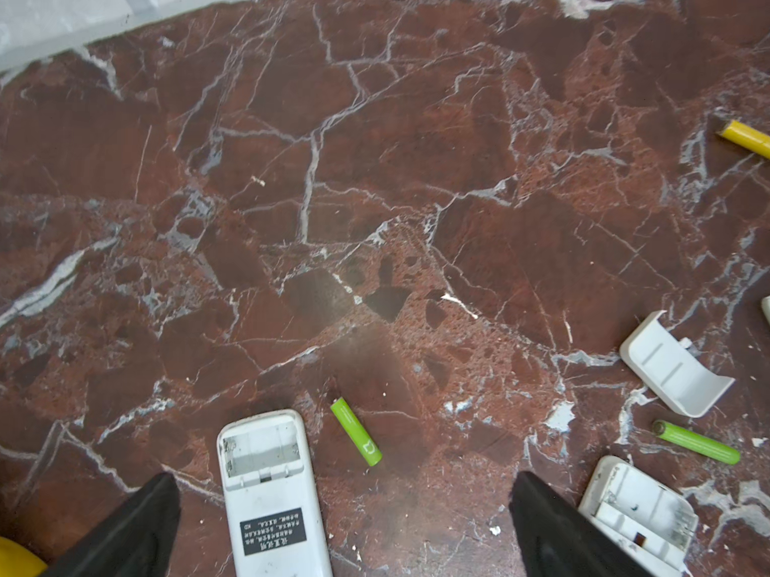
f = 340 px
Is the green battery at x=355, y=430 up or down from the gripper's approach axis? down
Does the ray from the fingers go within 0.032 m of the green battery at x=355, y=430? No.
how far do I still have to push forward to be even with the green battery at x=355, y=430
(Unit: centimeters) 9.6
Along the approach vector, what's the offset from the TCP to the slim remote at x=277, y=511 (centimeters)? 6.6
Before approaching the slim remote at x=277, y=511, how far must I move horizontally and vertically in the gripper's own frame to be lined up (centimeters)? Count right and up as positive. [-3.8, -10.6]
